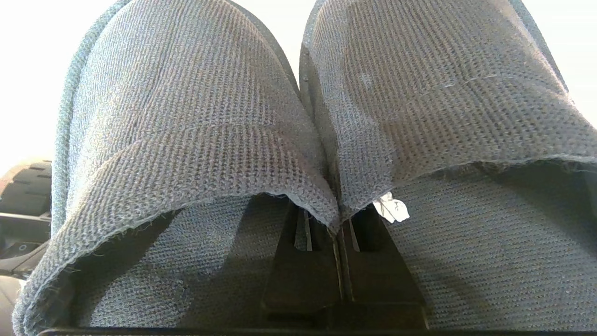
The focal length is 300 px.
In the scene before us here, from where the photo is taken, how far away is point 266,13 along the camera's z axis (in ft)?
1.207

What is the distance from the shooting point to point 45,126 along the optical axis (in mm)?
436

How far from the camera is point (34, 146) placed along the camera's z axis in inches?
17.66
